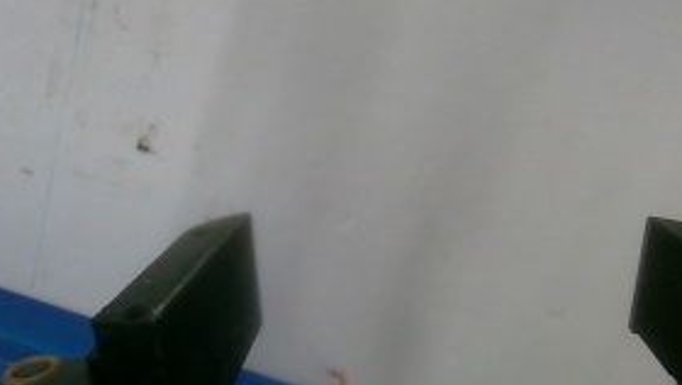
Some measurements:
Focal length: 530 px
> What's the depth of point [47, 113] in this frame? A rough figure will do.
Approximately 25cm.
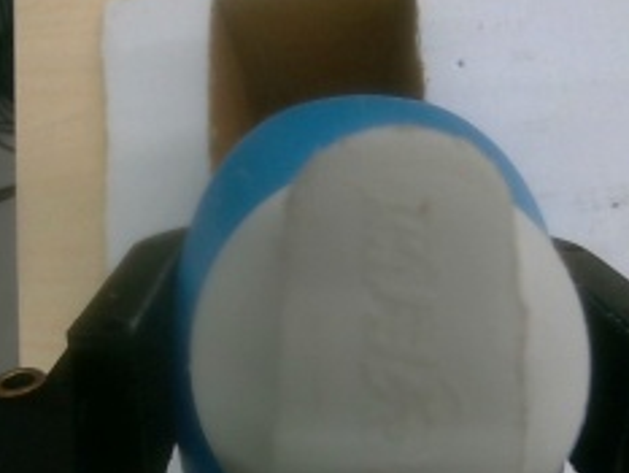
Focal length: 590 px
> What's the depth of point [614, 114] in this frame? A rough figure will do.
Approximately 42cm.
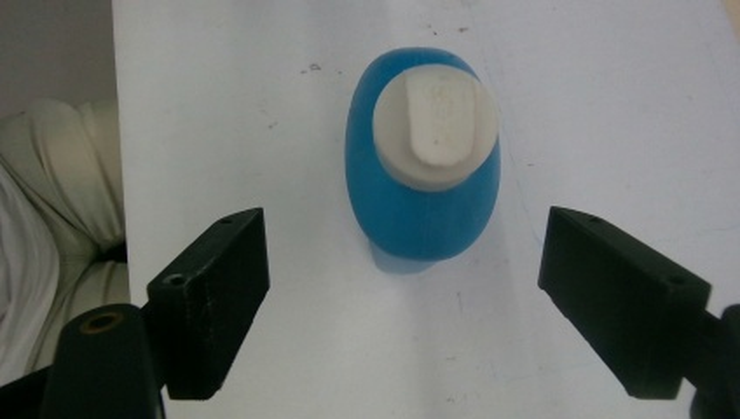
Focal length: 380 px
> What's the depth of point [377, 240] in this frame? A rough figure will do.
Approximately 13cm.
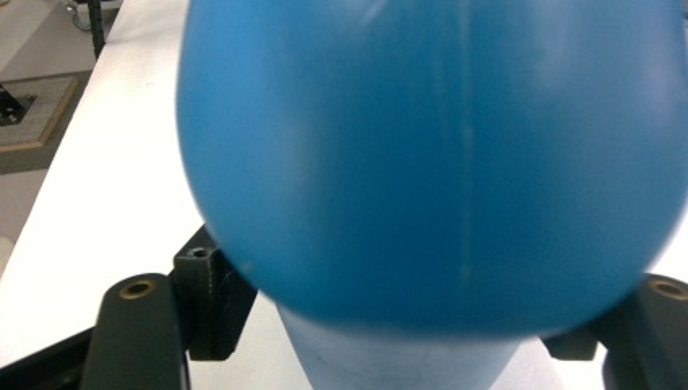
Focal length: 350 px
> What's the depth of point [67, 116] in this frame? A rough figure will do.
Approximately 137cm.
